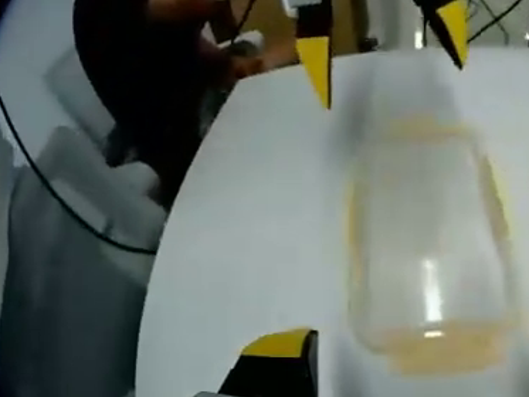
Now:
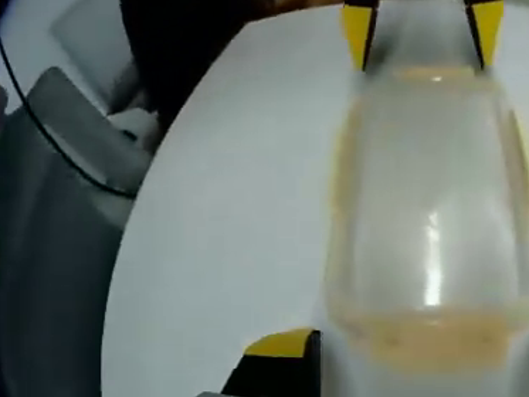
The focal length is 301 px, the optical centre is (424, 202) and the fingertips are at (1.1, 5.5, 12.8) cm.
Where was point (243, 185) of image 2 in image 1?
[261, 235]
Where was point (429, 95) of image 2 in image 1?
[410, 144]
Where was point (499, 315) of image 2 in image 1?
[490, 326]
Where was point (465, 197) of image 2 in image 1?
[453, 230]
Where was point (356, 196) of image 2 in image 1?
[368, 237]
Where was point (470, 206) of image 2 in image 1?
[457, 237]
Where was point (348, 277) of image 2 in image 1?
[365, 305]
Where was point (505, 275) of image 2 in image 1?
[493, 294]
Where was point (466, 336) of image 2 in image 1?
[464, 344]
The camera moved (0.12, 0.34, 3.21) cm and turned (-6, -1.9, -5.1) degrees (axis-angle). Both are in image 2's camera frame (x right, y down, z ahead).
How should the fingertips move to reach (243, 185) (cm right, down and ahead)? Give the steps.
In image 1: (261, 235)
Lens distortion: too large to triangulate
Estimated depth ≈ 17.7 cm
Right of the camera ≈ -12.2 cm
Down from the camera ≈ -1.2 cm
Offset = (right, down, depth) − fingertips = (-12.2, -1.2, 17.7) − (1.1, 5.5, 12.8) = (-13.3, -6.7, 4.9) cm
Would closing now pinch that exact spot? no
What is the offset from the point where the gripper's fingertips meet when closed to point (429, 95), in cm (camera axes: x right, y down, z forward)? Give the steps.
In image 1: (410, 144)
Lens distortion: too large to triangulate
Estimated depth ≈ 21.2 cm
Right of the camera ≈ 0.4 cm
Down from the camera ≈ -7.9 cm
Offset = (right, down, depth) − fingertips = (0.4, -7.9, 21.2) − (1.1, 5.5, 12.8) = (-0.7, -13.4, 8.4) cm
Would closing now pinch that exact spot? no
